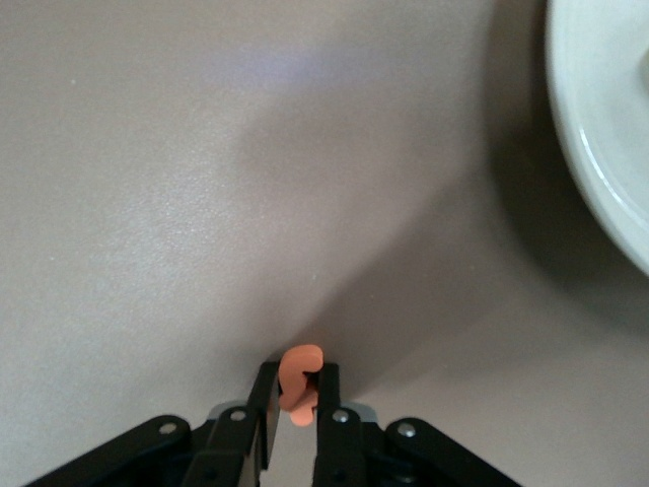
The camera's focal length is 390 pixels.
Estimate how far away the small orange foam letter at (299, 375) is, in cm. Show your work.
Physical size ≈ 2.9 cm
Edges: (293, 421), (304, 345)
Size in pixels = √((304 - 293)² + (421 - 345)²) = 77 px
Distance = focal length × physical size / size in pixels = 390 × 2.9 / 77 = 14.7 cm
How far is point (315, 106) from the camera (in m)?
0.137
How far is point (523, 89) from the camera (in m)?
0.134
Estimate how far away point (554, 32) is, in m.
0.106
